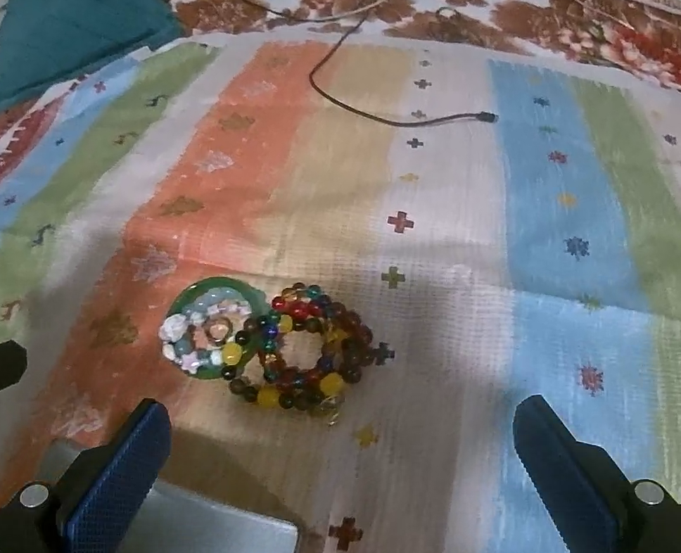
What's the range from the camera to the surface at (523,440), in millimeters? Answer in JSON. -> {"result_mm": 102}
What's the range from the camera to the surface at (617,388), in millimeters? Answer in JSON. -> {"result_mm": 233}
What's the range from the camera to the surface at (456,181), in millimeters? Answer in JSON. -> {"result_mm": 359}
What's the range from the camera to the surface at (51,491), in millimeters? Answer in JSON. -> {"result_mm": 65}
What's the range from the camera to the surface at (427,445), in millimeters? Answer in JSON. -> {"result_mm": 228}
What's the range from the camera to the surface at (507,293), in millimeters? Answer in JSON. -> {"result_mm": 272}
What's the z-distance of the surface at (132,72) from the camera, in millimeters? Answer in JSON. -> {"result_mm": 546}
